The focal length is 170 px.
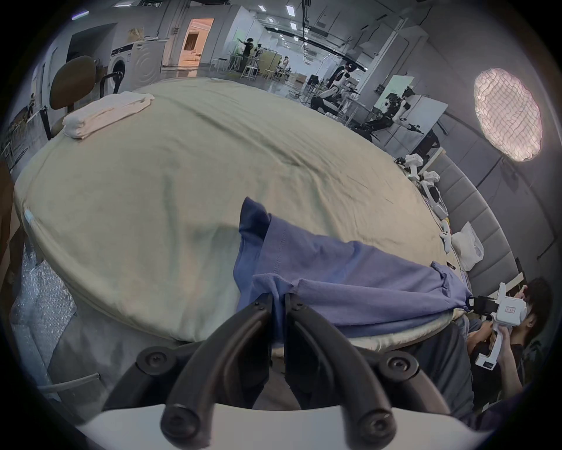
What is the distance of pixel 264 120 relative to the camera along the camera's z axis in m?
0.41

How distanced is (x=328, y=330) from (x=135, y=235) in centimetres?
19.1

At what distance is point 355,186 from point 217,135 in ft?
1.08

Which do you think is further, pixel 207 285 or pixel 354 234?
pixel 354 234

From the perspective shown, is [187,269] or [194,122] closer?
[187,269]

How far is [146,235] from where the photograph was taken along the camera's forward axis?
13.6cm

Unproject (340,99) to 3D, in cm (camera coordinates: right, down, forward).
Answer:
(145.6, -313.8, 316.7)

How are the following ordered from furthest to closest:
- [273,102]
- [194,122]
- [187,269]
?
[273,102] → [194,122] → [187,269]

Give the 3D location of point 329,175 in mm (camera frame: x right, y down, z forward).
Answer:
(105, -109, 343)

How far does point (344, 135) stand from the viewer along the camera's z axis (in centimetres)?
69.5

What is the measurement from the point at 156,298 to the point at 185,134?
290 millimetres

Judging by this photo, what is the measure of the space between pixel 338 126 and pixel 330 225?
0.82 meters

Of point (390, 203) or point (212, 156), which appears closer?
point (212, 156)

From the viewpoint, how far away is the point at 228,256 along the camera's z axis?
16.2cm

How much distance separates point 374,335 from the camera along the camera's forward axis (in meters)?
0.15

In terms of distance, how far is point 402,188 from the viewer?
606mm

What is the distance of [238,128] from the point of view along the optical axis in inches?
13.02

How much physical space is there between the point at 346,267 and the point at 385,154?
1.13m

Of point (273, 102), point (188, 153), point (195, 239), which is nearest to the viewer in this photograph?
point (195, 239)

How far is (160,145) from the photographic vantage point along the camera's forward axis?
0.704 feet

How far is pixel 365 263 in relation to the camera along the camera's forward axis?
0.659ft

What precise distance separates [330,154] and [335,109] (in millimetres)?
3787

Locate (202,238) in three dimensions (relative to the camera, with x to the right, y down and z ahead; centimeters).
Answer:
(-8.3, 1.4, 16.2)
